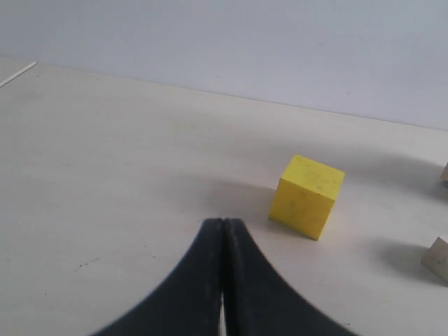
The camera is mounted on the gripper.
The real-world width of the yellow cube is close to 2.4in.
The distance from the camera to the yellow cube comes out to 14.3in.
